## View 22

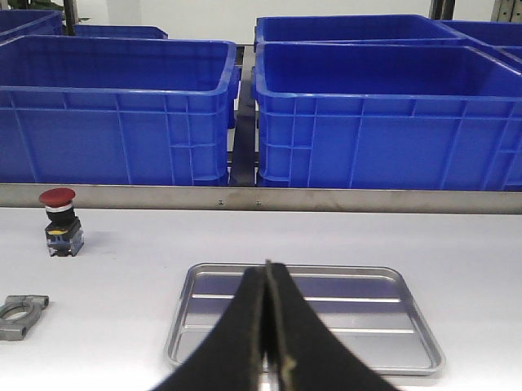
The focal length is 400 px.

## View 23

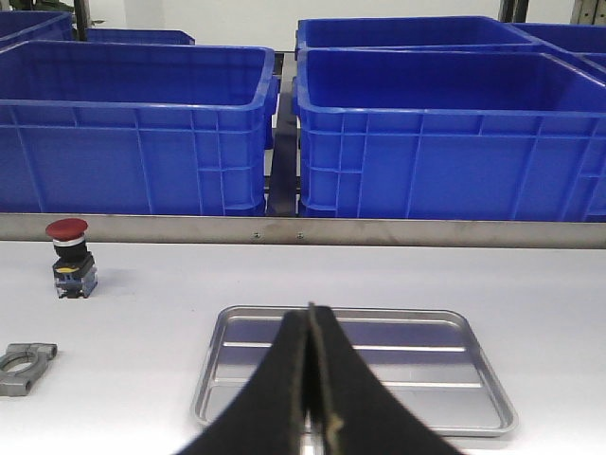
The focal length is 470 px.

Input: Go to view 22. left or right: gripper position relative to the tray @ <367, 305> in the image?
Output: left
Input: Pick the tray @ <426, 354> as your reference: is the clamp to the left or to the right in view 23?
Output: left
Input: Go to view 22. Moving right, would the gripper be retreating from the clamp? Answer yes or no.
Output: yes
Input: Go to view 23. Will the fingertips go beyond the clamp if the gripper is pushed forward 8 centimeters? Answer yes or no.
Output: no
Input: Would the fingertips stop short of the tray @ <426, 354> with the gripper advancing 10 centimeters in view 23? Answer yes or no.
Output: yes
